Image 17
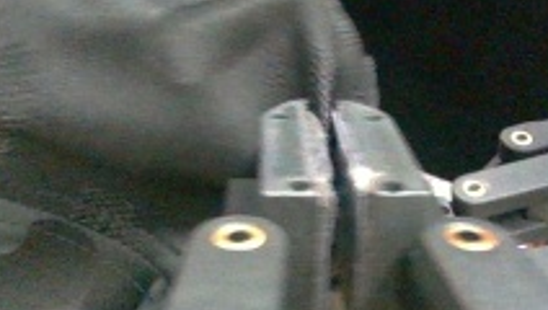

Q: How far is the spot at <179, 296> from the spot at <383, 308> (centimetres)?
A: 3.5 centimeters
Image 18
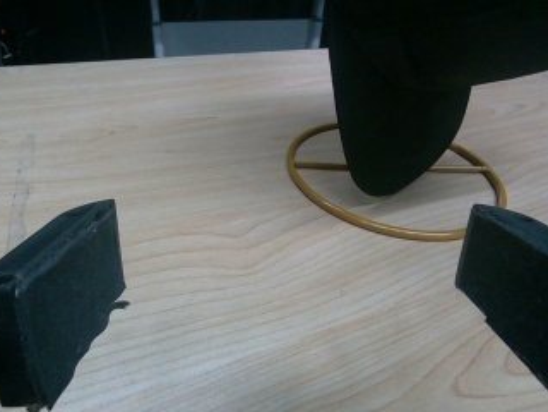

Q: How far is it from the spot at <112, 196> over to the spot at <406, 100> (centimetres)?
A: 18.8 centimeters
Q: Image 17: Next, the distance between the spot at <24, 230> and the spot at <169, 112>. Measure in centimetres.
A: 3.8 centimeters
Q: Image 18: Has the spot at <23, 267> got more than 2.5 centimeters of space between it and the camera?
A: Yes
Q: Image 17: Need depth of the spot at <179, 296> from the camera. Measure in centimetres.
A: 6.4 centimeters
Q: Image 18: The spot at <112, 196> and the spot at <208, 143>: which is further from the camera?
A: The spot at <208, 143>
